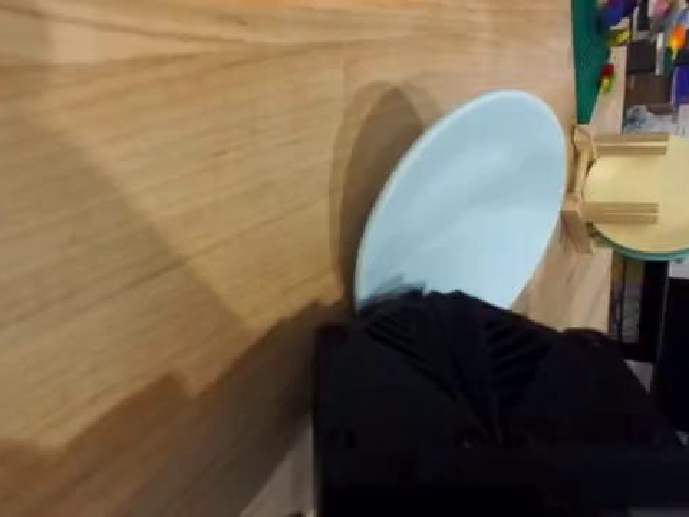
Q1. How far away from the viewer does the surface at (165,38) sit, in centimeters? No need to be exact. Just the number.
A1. 11

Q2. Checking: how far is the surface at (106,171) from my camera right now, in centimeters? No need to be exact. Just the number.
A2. 10

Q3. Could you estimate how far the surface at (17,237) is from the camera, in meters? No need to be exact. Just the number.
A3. 0.09

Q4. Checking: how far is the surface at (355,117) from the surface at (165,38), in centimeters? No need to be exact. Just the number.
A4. 8

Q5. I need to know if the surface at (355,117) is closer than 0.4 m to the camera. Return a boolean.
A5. True

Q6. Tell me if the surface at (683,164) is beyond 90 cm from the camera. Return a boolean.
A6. False

